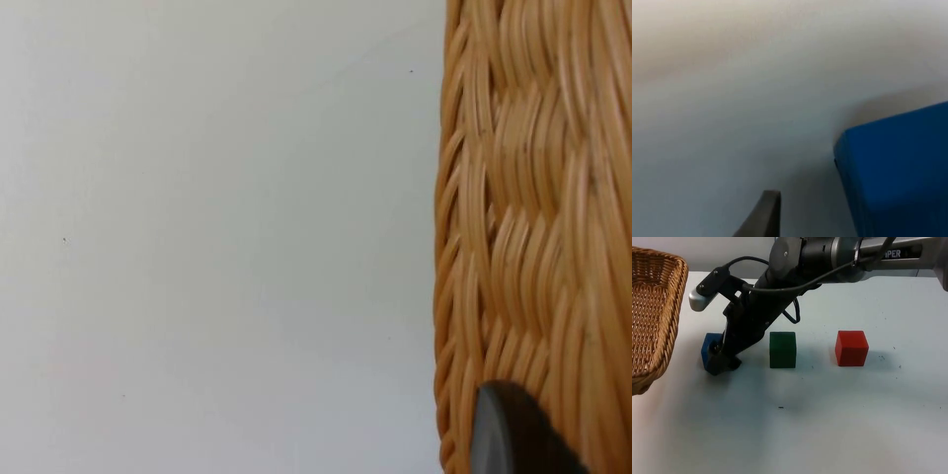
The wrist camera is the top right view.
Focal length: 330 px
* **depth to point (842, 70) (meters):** 0.176
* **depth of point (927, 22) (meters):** 0.182
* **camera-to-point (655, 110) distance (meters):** 0.173
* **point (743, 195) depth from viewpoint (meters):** 0.161
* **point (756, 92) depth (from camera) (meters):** 0.174
